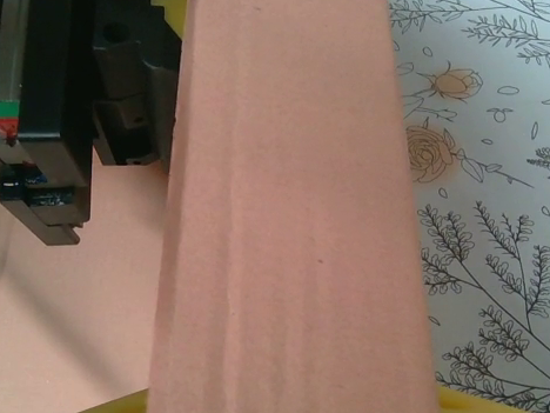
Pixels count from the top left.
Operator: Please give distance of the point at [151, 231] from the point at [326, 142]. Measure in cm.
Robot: 13.2 centimeters
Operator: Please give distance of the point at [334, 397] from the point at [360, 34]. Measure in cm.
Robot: 6.8 centimeters
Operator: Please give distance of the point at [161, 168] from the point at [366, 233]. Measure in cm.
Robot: 15.0 centimeters
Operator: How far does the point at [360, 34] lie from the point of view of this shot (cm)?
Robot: 9.3 centimeters
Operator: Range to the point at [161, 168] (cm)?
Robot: 20.8 centimeters
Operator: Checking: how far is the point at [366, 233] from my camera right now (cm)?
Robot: 7.5 centimeters
